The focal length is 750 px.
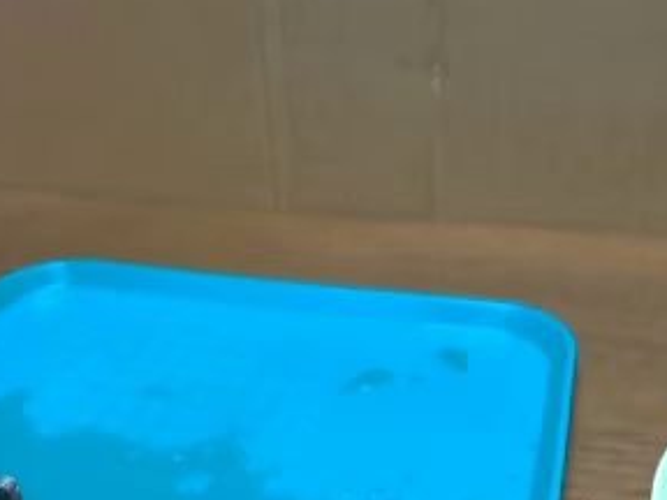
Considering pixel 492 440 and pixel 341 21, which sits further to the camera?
pixel 341 21

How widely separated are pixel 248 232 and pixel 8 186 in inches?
12.71

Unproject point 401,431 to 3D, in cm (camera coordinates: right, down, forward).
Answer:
(3.7, 9.6, 39.3)

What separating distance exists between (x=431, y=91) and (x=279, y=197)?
7.14 inches

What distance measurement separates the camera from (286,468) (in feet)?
1.237

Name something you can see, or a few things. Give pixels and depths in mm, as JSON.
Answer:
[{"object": "cardboard wall", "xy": [582, 28], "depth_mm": 557}]

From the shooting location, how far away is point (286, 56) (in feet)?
2.143

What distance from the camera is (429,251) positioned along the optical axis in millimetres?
601

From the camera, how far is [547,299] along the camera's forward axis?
0.511m

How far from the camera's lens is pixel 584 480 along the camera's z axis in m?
0.351

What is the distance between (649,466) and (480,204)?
32.2 centimetres

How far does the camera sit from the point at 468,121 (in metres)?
0.616

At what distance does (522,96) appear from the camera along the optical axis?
0.592 m

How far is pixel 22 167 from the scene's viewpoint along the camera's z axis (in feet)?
2.656

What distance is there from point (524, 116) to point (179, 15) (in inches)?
12.42

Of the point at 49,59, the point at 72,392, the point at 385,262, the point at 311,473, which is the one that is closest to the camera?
the point at 311,473

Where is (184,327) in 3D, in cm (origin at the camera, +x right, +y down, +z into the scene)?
(-9.9, 5.2, 51.2)

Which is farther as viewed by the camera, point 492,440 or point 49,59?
point 49,59
